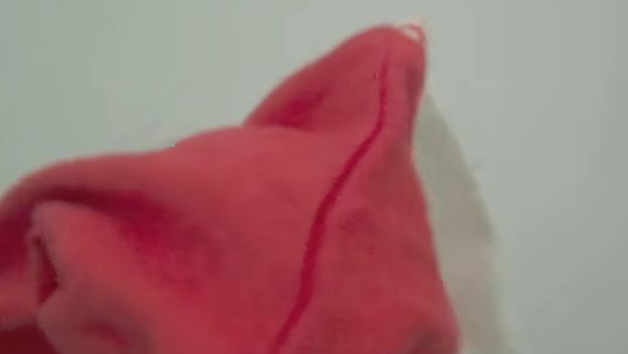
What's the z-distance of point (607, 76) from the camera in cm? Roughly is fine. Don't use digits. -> fifty-six centimetres
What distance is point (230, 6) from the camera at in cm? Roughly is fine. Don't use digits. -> sixty-two centimetres
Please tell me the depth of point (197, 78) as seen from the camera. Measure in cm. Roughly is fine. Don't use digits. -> sixty-four centimetres
